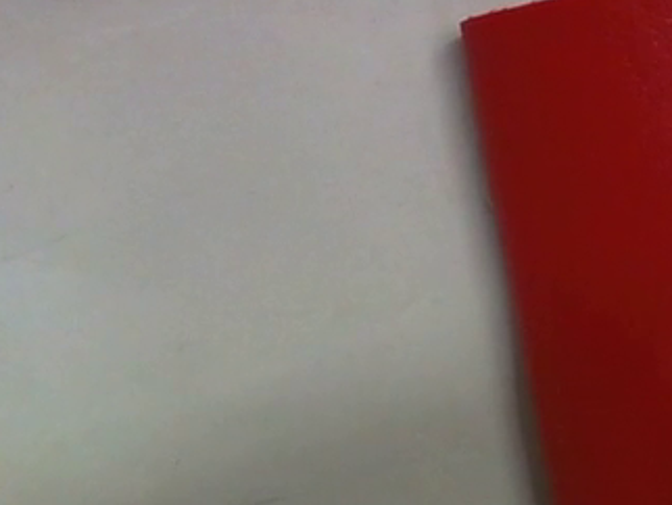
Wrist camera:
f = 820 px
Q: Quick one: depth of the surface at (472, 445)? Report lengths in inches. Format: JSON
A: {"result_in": 4.0}
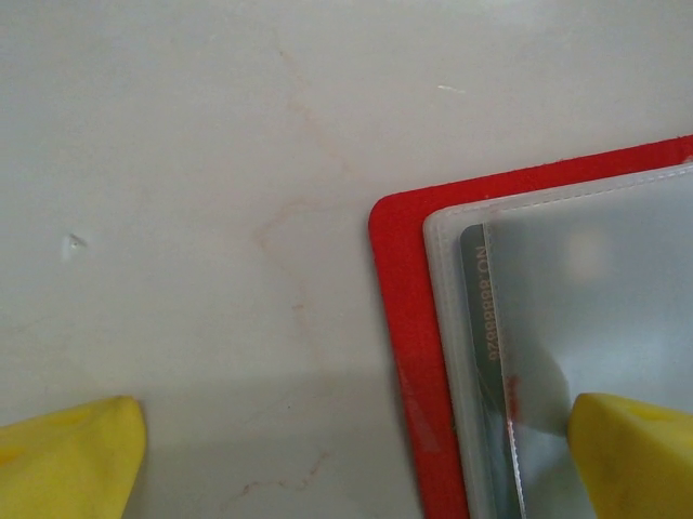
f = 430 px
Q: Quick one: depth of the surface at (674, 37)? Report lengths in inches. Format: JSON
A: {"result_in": 3.8}
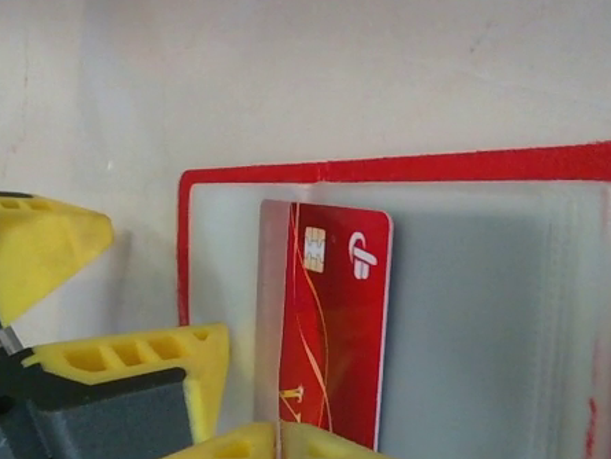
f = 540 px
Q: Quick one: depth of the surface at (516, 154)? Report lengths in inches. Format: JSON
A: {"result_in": 4.4}
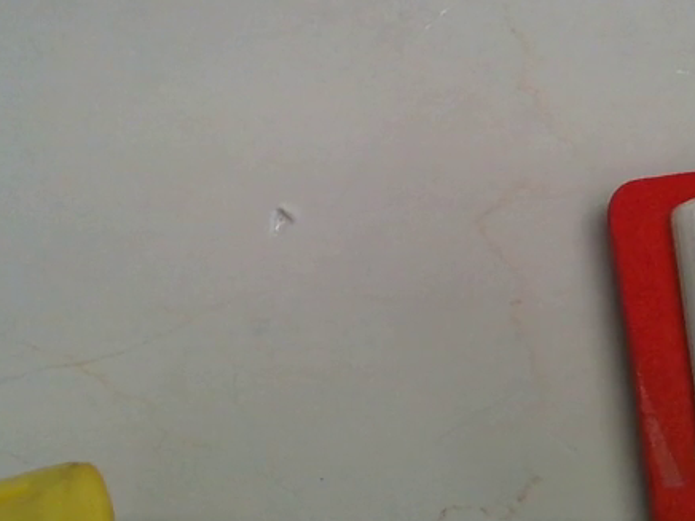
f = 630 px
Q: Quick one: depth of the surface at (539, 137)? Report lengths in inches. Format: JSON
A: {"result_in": 4.8}
